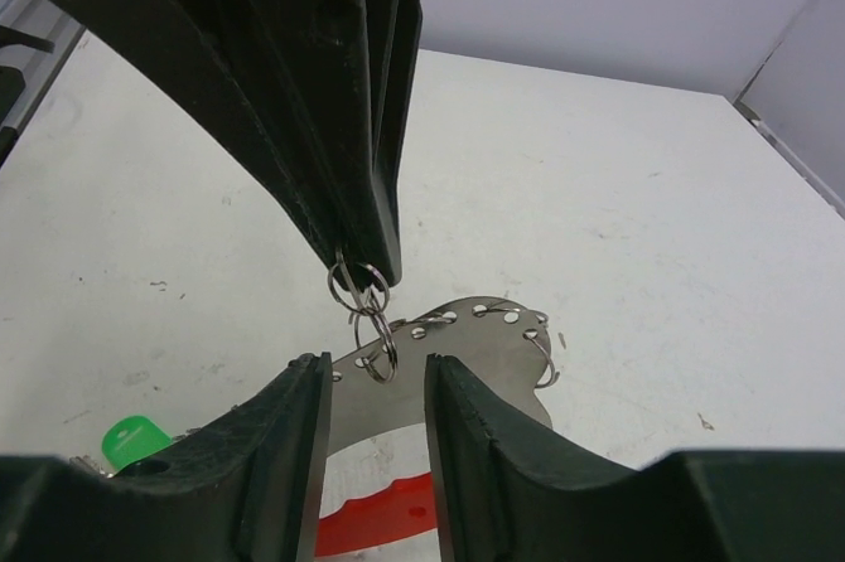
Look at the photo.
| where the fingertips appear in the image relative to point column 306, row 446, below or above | above |
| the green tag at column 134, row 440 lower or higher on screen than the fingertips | lower |
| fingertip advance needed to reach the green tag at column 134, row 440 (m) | 0.022 |
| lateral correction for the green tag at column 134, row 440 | left |
